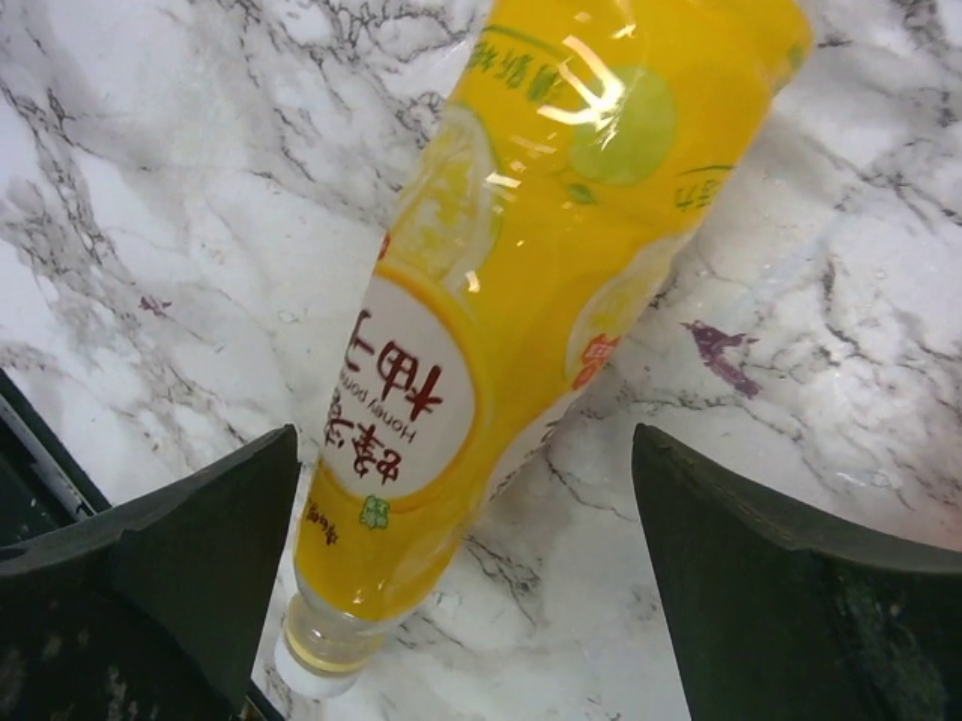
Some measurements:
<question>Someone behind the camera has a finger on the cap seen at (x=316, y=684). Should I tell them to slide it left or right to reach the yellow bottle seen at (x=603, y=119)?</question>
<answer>Right.</answer>
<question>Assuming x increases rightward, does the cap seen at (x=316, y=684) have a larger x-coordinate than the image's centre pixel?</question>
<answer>No.</answer>
